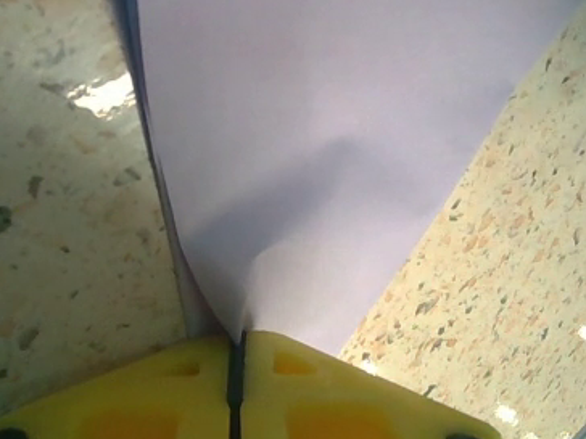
the paper located at 324,86 horizontal side vs hand: Right.
depth reading for the paper located at 324,86: 8.2cm.
wrist-cam vertical offset from the gripper's centerline to the paper located at 324,86: Up: 4.1cm.
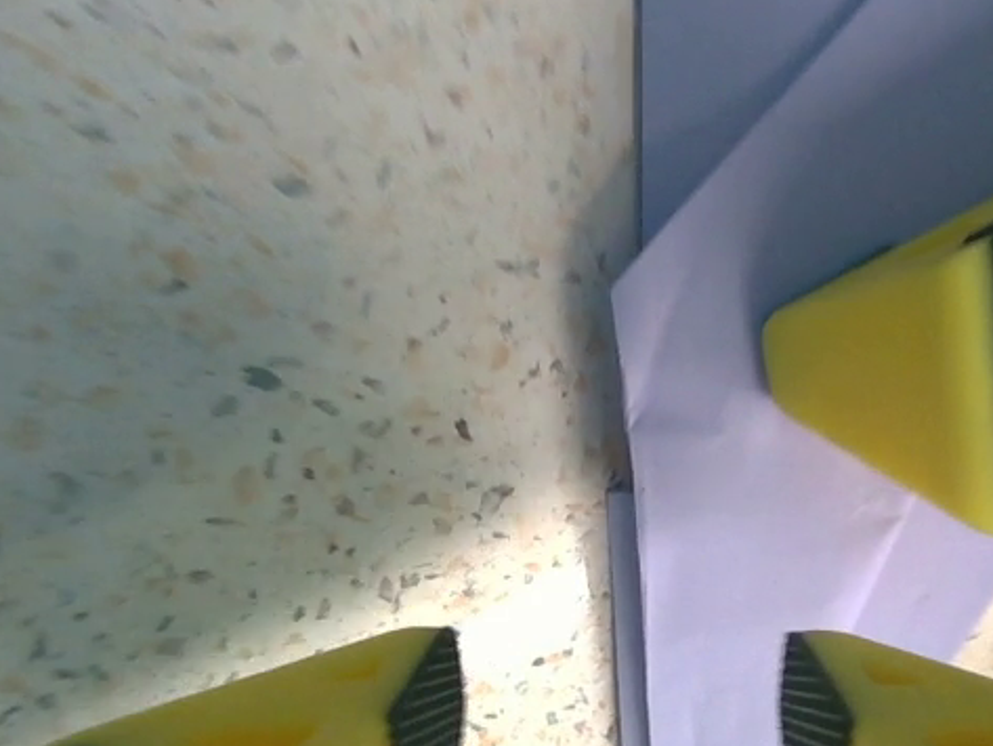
the paper located at 983,59 horizontal side vs hand: Right.
depth reading for the paper located at 983,59: 15.5cm.
wrist-cam vertical offset from the gripper's centerline to the paper located at 983,59: Up: 5.5cm.
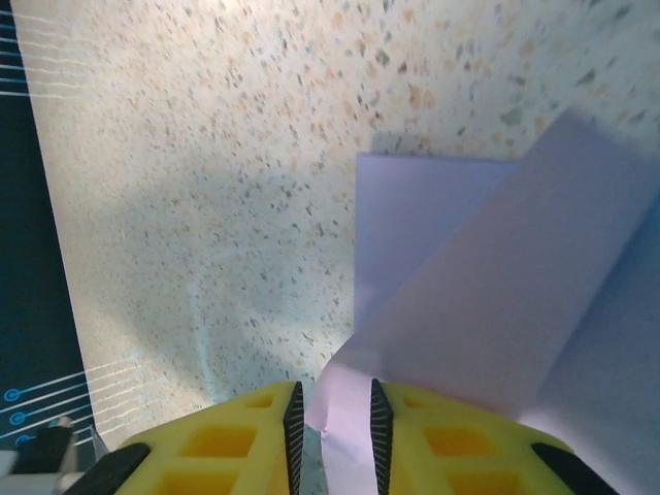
the paper located at 472,329 horizontal side vs hand: Right.
depth reading for the paper located at 472,329: 9.5cm.
wrist-cam vertical offset from the gripper's centerline to the paper located at 472,329: Up: 1.4cm.
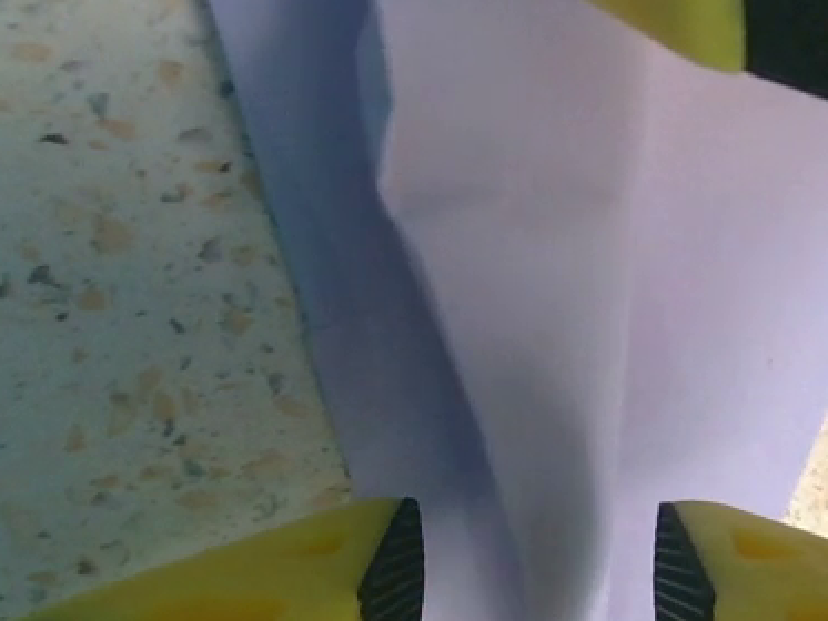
depth reading for the paper located at 607,324: 11.6cm.
wrist-cam vertical offset from the gripper's centerline to the paper located at 607,324: Up: 0.8cm.
